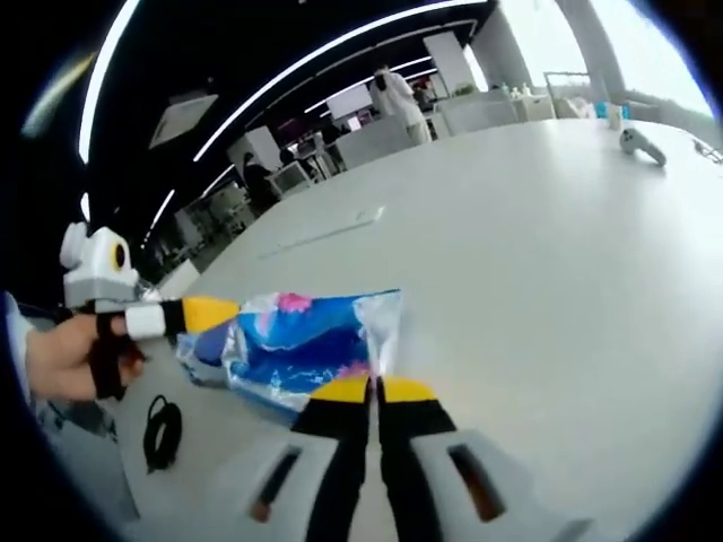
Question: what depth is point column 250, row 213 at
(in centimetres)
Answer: 374.5 centimetres or so.

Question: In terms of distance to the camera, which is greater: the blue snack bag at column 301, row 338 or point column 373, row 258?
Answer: The farther one is point column 373, row 258.

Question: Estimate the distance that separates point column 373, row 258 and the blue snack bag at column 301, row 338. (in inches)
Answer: About 5.6 inches.

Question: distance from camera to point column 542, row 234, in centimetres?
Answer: I'd say 18.0 centimetres.

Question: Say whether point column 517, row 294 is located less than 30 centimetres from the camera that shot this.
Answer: yes

